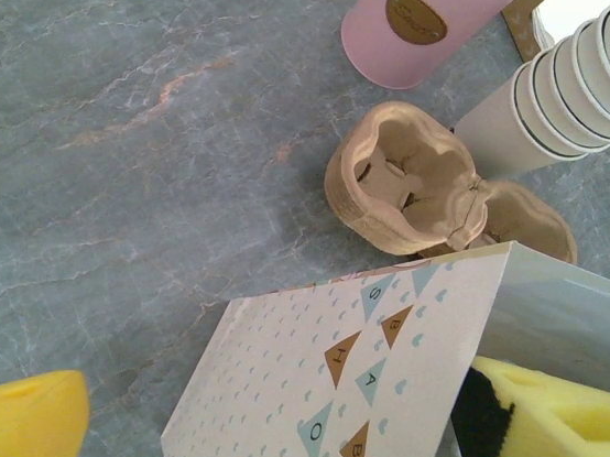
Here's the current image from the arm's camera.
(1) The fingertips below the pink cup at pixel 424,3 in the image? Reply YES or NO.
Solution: YES
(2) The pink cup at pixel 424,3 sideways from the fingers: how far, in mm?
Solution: 124 to the right
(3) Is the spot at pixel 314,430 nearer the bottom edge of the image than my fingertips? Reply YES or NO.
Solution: YES
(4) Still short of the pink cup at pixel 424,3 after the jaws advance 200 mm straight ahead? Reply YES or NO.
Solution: YES
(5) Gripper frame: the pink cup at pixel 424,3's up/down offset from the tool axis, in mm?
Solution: 77 up
